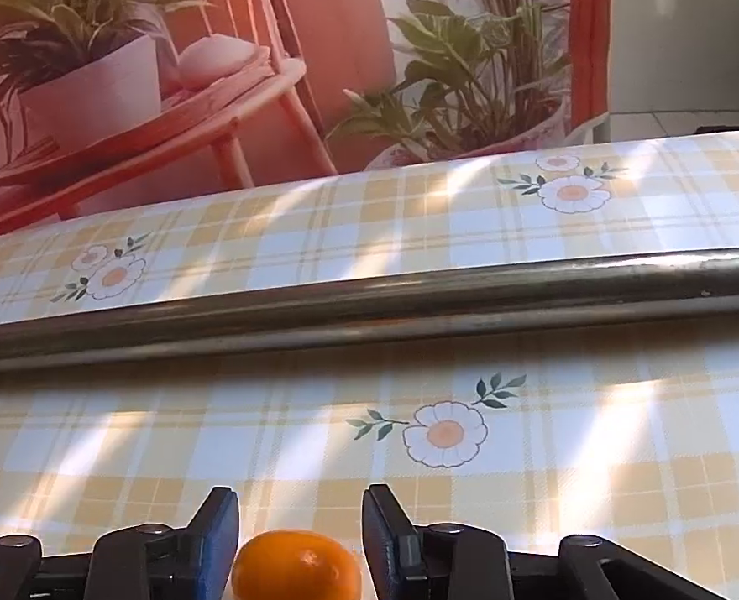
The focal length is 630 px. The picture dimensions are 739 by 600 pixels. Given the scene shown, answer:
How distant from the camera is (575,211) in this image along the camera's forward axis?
12.31 inches

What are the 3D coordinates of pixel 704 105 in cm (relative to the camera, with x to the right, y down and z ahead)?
(76.6, -44.9, 122.8)

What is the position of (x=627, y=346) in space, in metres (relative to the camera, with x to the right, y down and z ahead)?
(0.106, 0.017, 0.240)

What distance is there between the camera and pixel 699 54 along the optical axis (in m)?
1.157

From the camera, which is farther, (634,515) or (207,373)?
(207,373)

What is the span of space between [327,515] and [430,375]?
0.072 meters

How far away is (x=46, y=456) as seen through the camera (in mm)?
257

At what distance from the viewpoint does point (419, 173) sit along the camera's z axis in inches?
14.86

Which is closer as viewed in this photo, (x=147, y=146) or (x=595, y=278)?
(x=595, y=278)

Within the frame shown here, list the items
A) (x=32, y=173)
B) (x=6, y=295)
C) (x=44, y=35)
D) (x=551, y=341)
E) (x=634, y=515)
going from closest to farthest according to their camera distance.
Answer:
(x=634, y=515) < (x=551, y=341) < (x=6, y=295) < (x=44, y=35) < (x=32, y=173)

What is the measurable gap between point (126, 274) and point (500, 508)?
0.846 feet

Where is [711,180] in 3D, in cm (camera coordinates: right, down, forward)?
(19.5, -7.0, 31.3)

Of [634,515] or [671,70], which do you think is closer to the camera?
[634,515]

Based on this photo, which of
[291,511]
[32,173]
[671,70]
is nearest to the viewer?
[291,511]

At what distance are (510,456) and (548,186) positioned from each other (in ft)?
0.571

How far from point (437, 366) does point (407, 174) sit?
0.160 m

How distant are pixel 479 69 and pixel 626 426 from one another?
650 mm

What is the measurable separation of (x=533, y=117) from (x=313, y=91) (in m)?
0.333

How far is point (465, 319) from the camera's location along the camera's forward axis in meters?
0.248

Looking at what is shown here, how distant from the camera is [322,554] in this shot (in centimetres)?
16.1

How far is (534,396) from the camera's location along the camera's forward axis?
0.234 m

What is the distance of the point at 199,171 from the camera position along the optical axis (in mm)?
642

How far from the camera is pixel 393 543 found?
0.104 m
